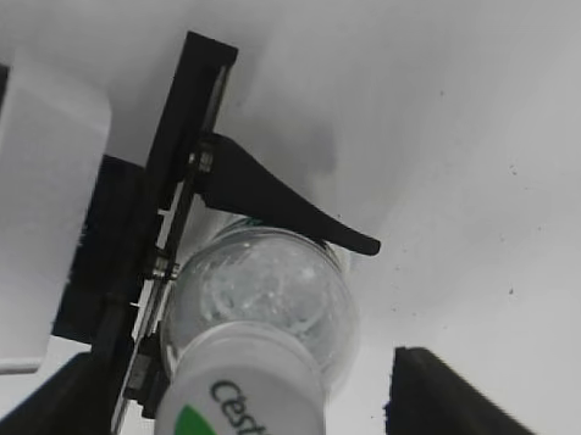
fingertip-to-bottle at (244,392) distance: 1.4cm
